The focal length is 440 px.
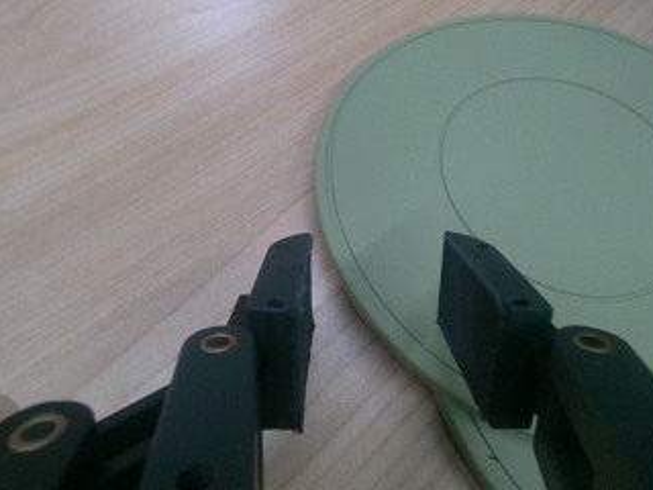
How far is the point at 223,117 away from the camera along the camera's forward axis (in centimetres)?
16.0

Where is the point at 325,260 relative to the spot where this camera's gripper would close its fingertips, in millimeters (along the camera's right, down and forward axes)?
(-11, -3, 25)

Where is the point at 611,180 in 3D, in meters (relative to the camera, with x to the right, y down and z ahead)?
(0.096, -0.022, 0.148)

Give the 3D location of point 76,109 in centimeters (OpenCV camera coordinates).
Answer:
(-8.9, -4.8, 15.8)

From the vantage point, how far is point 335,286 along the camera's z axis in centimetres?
13.5

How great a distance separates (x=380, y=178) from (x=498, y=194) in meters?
0.039

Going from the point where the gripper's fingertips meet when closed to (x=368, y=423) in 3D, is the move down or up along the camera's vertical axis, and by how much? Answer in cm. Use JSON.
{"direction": "down", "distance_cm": 4.1}

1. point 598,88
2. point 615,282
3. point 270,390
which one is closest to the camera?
point 270,390

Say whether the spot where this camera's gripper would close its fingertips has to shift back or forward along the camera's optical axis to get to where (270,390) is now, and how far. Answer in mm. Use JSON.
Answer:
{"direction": "back", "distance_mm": 37}

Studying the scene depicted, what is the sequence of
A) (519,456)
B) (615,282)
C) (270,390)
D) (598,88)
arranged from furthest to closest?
(598,88)
(615,282)
(519,456)
(270,390)

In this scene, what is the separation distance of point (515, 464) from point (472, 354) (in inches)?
1.87

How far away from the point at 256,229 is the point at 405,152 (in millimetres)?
55

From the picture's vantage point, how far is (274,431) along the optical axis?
117 mm

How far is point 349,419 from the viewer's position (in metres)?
0.119

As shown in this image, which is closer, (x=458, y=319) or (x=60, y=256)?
(x=458, y=319)

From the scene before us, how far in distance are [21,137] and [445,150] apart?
0.144 m

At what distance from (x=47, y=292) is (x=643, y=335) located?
0.561 ft

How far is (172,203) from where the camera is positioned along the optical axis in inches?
5.66

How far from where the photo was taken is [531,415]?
0.077 m

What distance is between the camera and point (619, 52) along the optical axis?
0.173 meters

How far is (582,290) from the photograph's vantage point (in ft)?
0.423

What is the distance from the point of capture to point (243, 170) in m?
0.151

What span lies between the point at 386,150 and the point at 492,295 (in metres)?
0.083

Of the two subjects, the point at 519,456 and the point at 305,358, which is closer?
the point at 305,358

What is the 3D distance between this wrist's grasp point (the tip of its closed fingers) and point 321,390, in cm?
3.6

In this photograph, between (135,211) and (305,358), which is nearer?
(305,358)

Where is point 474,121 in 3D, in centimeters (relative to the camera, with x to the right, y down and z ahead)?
(5.2, -4.3, 15.5)
